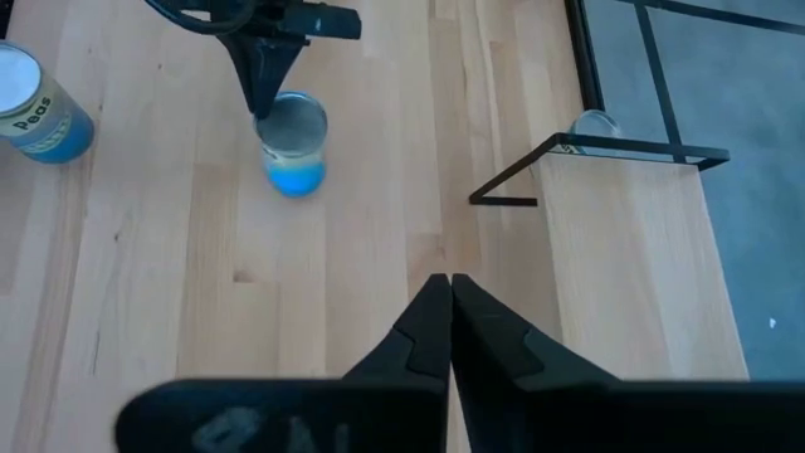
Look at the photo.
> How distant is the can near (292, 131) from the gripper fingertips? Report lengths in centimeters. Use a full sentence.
Measured at the fingertips, my distance to the can near (292, 131) is 31.4 centimetres.
